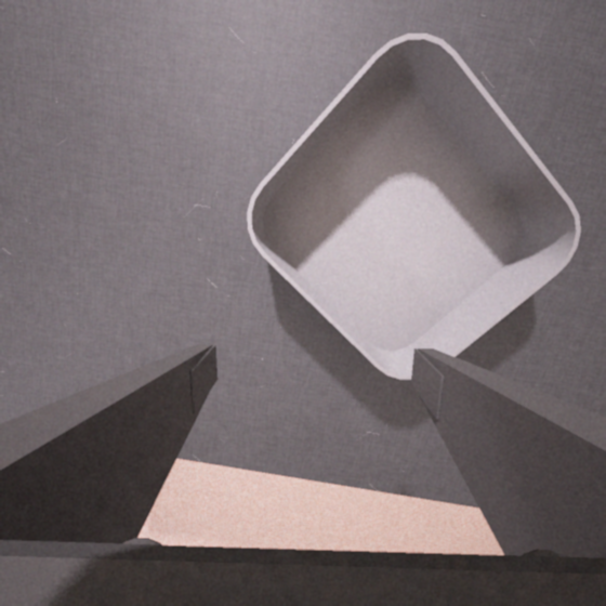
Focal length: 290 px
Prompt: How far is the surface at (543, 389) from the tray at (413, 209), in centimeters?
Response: 18.4 centimeters

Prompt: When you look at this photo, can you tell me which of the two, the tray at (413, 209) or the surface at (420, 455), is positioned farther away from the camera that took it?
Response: The surface at (420, 455)

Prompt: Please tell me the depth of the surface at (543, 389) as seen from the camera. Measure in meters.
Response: 0.236 meters

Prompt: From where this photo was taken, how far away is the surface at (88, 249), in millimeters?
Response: 221 millimeters

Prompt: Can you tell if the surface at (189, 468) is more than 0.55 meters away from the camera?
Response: Yes

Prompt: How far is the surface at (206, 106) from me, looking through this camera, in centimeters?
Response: 19.5 centimeters

